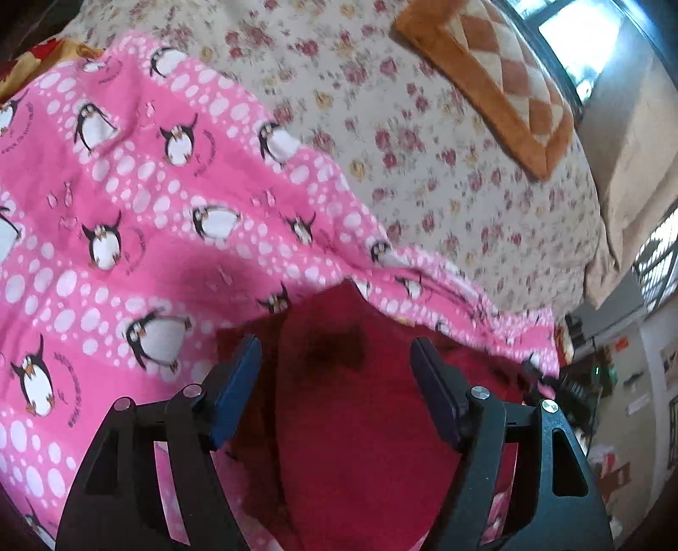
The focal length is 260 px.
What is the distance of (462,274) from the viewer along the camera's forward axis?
38.3cm

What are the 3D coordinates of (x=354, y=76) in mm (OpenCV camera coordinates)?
(24, -265, 268)

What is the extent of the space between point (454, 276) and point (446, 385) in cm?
33.5

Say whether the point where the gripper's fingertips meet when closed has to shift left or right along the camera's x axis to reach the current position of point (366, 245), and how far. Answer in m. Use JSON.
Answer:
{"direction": "right", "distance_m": 0.038}

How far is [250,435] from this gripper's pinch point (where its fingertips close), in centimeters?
9.4

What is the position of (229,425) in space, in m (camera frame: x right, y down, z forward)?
(-0.035, 0.049, 0.071)

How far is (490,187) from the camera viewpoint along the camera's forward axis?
379 millimetres

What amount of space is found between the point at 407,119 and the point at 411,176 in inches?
3.29

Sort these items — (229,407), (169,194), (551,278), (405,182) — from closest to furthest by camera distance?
(229,407), (169,194), (405,182), (551,278)

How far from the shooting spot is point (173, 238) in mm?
216

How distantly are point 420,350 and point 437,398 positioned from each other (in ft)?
0.08

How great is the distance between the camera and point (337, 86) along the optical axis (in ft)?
0.90

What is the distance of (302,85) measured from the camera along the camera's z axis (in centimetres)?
26.6

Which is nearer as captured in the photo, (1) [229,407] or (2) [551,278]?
(1) [229,407]

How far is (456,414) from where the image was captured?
0.07 m

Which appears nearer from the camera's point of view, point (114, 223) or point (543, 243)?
point (114, 223)

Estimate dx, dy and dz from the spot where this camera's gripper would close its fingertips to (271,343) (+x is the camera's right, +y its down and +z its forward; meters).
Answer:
(-0.050, 0.016, 0.064)

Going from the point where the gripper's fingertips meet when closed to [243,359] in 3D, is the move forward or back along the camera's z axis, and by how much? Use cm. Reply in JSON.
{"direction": "back", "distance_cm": 3.8}

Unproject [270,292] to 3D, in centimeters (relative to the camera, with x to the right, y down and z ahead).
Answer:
(-6.6, 1.4, 25.4)

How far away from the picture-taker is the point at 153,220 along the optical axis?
20.5 centimetres

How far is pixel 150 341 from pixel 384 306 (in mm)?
281

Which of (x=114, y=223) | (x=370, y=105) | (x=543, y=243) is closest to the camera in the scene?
(x=114, y=223)

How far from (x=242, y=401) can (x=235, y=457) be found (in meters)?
0.10

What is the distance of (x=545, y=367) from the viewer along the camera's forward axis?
0.50 meters

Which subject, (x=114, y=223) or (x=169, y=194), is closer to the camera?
(x=114, y=223)

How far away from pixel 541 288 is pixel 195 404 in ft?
2.65

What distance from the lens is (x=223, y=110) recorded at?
0.747 ft
